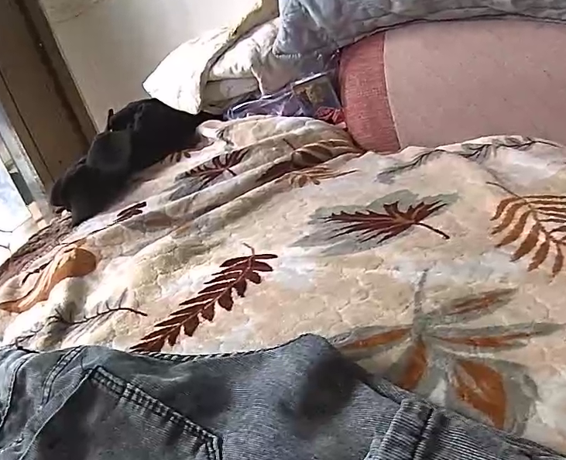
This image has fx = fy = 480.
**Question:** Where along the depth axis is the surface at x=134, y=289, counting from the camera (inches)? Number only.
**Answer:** 17.8

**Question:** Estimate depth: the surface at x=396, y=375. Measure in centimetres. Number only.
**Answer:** 26.8

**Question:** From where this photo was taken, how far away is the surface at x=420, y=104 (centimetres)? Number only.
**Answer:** 64.5

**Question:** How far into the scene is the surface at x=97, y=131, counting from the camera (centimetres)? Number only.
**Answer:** 135.7

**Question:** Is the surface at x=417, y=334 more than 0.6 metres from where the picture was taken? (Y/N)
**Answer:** N

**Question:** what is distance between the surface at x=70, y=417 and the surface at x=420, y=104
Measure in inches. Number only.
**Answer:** 23.2

